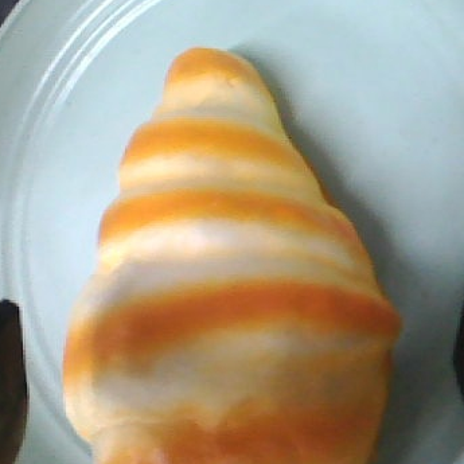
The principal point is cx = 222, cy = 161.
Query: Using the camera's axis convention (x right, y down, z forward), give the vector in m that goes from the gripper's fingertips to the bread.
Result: (-0.001, 0.000, 0.011)
